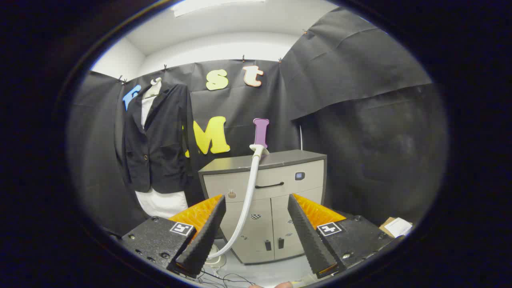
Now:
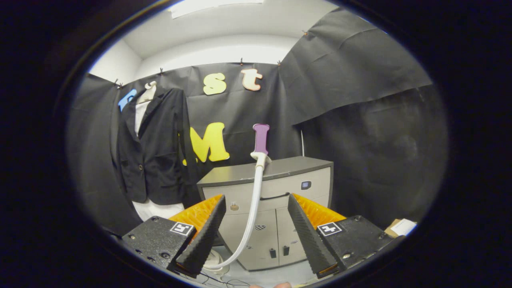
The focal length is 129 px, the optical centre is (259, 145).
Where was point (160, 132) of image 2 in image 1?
[165, 125]
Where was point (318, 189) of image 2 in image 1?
[311, 181]
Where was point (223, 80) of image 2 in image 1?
[225, 76]
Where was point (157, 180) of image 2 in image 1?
[160, 169]
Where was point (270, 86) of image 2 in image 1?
[271, 82]
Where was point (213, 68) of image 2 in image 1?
[215, 64]
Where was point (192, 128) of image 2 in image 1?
[195, 121]
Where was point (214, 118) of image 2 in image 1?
[216, 112]
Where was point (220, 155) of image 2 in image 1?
[221, 147]
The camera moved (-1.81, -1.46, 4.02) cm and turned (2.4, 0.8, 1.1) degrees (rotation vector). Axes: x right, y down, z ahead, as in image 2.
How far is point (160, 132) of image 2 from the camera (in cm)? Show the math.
Same point in image 1: (165, 125)
Lens distortion: too large to triangulate
Depth ≈ 42.6 cm
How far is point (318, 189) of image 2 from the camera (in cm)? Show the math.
Same point in image 1: (311, 181)
Lens distortion: too large to triangulate
Depth ≈ 44.4 cm
